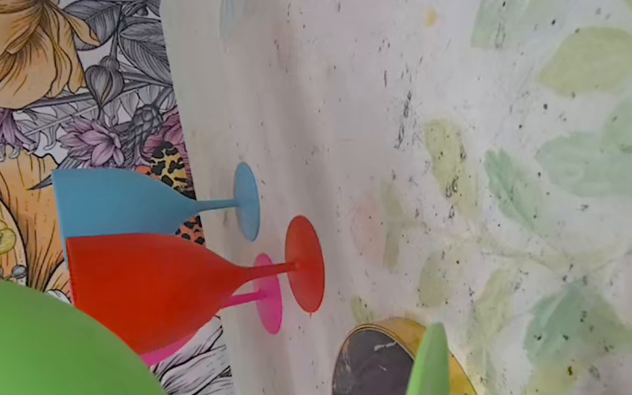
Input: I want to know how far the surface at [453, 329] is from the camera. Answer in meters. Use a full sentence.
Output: Looking through the camera, the surface at [453, 329] is about 0.278 meters away.
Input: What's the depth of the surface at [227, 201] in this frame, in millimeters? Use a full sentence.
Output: Relative to the camera, the surface at [227, 201] sits at a depth of 598 millimeters.
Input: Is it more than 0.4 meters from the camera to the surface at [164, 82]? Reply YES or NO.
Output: YES
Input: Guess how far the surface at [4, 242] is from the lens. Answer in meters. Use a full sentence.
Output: Seen from the camera, the surface at [4, 242] lies at a depth of 0.700 meters.
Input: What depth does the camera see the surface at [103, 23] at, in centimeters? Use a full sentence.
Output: The distance between the lens and the surface at [103, 23] is 84.7 centimeters.
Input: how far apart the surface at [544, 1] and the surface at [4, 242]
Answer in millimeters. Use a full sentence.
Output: The distance from the surface at [544, 1] to the surface at [4, 242] is 674 millimeters.
